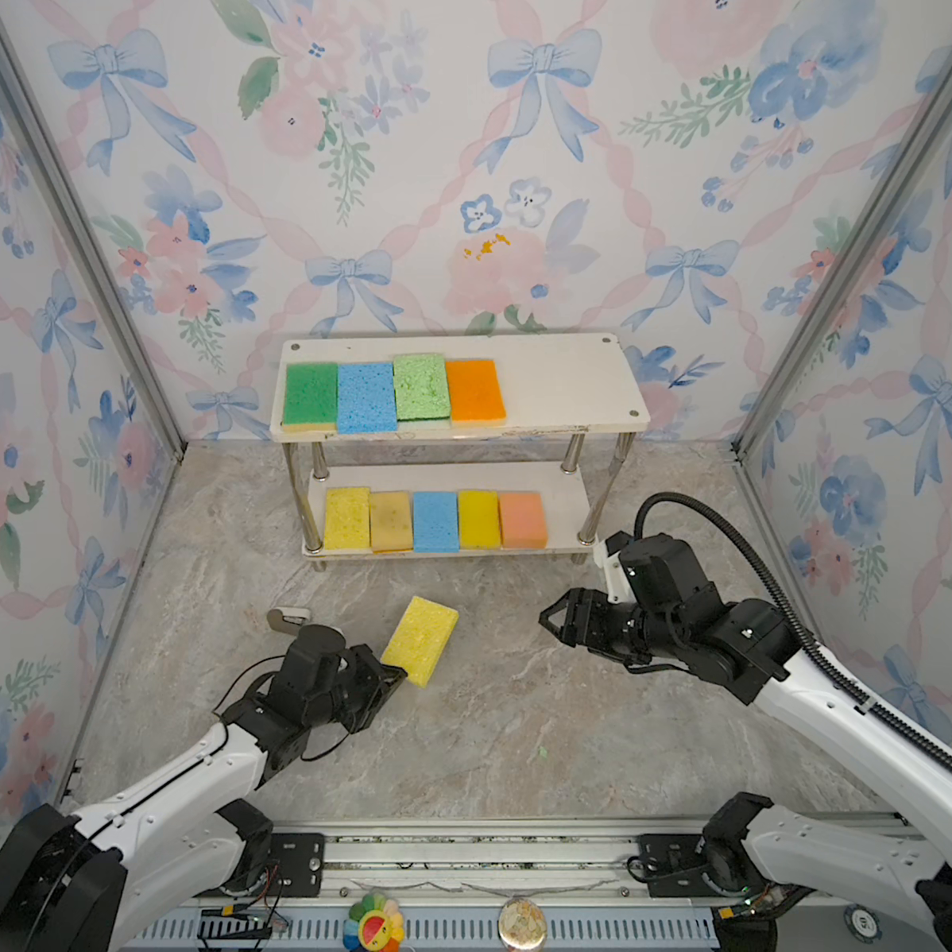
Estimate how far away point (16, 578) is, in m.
0.776
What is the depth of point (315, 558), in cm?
99.3
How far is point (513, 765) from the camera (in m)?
0.836
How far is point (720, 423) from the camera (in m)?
1.239
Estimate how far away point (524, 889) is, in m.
0.742
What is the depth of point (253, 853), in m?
0.657
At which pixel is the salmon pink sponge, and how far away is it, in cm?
(523, 516), 101.2 cm
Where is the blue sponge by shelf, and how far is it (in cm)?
(367, 397), 78.2 cm
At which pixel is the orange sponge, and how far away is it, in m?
(476, 398), 0.778 m
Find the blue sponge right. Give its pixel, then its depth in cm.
(435, 515), 101.9 cm
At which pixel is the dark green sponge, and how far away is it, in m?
(310, 398), 0.770 m
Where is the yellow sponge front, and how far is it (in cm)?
(479, 524), 100.1 cm
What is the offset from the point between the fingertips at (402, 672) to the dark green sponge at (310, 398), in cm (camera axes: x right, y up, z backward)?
-11.6, 37.8, 7.9
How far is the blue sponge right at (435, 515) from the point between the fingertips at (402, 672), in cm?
28.5
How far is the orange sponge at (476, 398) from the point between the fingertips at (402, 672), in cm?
39.9
